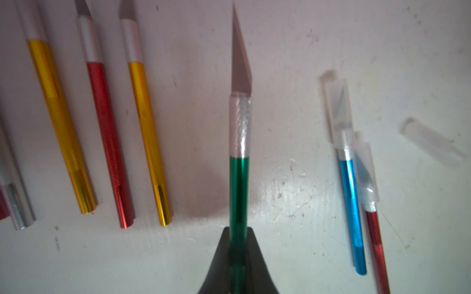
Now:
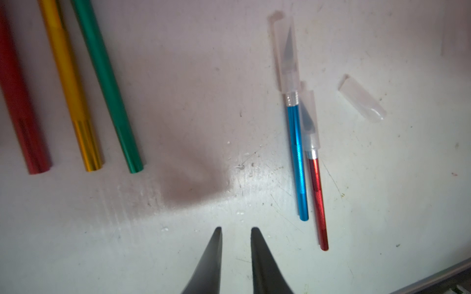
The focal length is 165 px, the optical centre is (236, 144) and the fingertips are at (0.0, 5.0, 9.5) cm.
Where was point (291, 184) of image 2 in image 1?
[345, 234]
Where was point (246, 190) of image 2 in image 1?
[296, 240]
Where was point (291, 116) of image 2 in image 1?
[345, 169]
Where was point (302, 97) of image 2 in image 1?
[357, 149]
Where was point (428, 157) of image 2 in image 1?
out of view
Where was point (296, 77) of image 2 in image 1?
[350, 132]
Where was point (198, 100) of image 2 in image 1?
[252, 158]
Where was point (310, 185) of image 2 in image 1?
[368, 237]
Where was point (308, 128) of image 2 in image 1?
[364, 180]
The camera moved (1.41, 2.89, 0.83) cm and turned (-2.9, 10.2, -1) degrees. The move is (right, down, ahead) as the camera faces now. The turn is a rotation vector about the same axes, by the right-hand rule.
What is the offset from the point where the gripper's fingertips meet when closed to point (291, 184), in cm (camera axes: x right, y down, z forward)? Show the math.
Match in image 1: (345, 234)
Lens distortion: small
With the camera's turn undone = (345, 234) rotated by (2.9, -10.2, 1) degrees = (304, 217)
Parallax in y = 217 - 184 = 33 px
Pixels from centre = 217 - 144 = 73 px
Depth = (focal length × move down - pixels from centre × move ahead) / parallax = (165 × 2.89 - 73 × 0.83) / 33 = (476.85 - 60.59) / 33 = 416.26 / 33 = 12.6 cm
Right of the camera ≈ 4.2 cm
Down from the camera ≈ 2.8 cm
From the fingertips = (right, down, depth) - fingertips = (4.2, 2.8, 12.6) - (0.0, 5.0, 9.5) = (4.2, -2.2, 3.1) cm
Would closing now pinch that exact spot? no
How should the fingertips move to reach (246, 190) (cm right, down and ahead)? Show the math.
Match in image 1: (296, 240)
Lens distortion: small, but non-square pixels can throw off triangulation
Estimated depth ≈ 12.5 cm
Right of the camera ≈ 0.8 cm
Down from the camera ≈ 3.3 cm
From the fingertips = (right, down, depth) - fingertips = (0.8, 3.3, 12.5) - (0.0, 5.0, 9.5) = (0.8, -1.7, 3.0) cm
Would closing now pinch that exact spot? no
